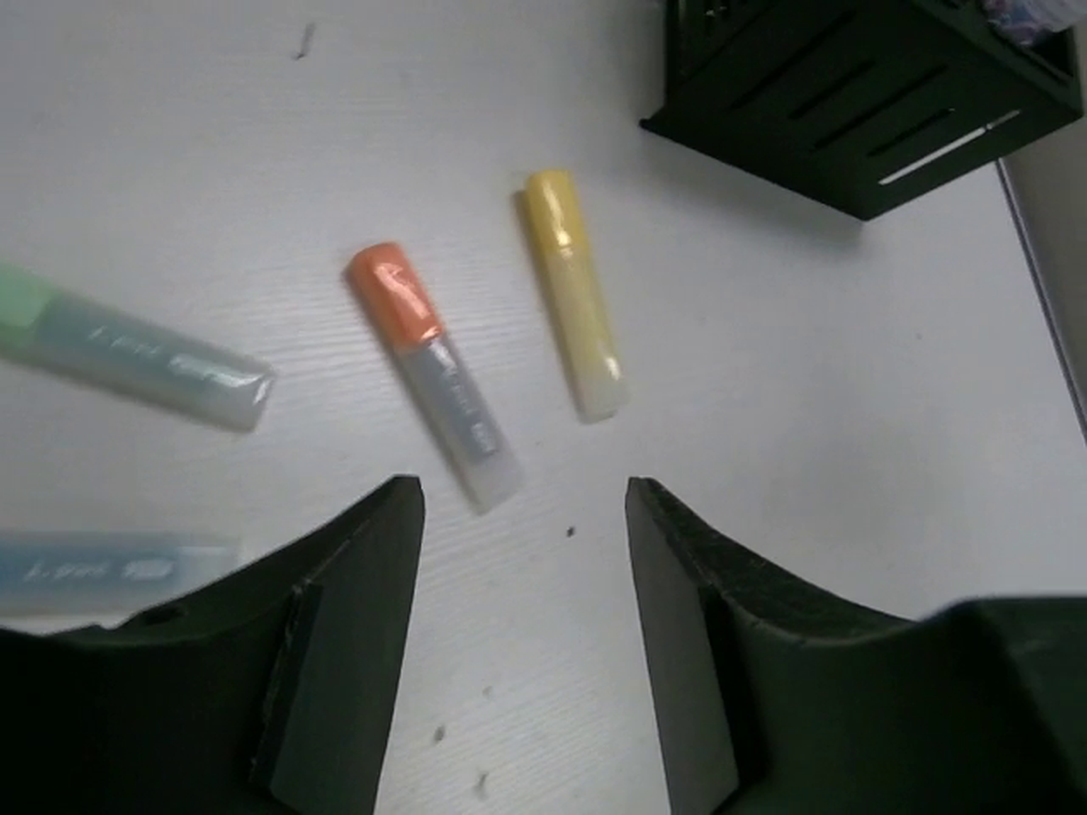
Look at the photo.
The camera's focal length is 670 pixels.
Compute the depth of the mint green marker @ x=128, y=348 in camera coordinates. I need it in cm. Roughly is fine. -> 23 centimetres
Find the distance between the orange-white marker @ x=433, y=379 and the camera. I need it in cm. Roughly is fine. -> 28 centimetres
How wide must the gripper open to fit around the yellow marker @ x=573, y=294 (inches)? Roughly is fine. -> 1 inch
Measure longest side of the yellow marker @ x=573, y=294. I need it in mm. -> 119 millimetres
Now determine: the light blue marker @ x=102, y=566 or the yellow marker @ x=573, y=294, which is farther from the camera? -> the yellow marker
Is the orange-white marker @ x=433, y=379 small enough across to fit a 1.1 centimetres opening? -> no
